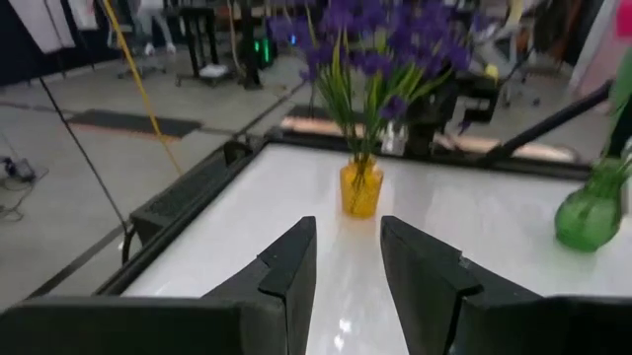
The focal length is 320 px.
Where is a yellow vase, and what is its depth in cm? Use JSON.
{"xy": [360, 186], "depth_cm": 51.9}
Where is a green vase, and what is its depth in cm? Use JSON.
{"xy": [589, 212], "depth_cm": 45.0}
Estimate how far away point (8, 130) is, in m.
3.207
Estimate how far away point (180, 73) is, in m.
4.880
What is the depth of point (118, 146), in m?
2.874
